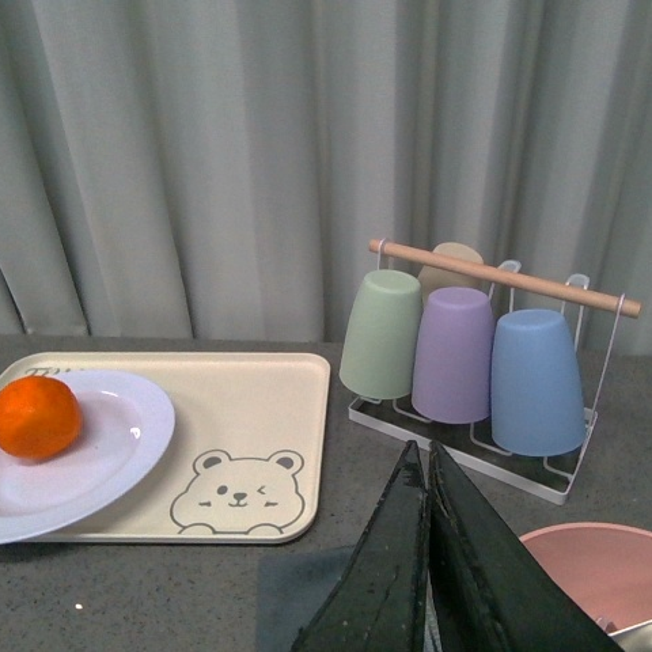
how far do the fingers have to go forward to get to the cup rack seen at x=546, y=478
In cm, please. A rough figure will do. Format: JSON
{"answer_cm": 28}
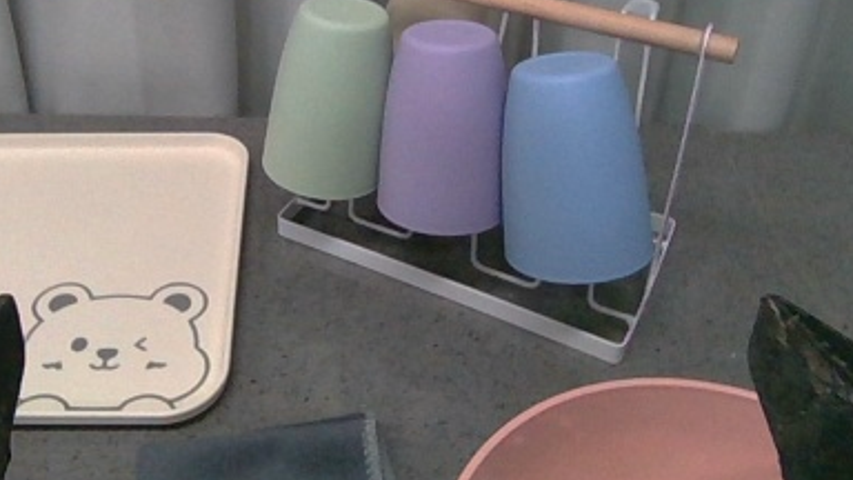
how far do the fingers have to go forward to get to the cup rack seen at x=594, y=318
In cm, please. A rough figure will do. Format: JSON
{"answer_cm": 31}
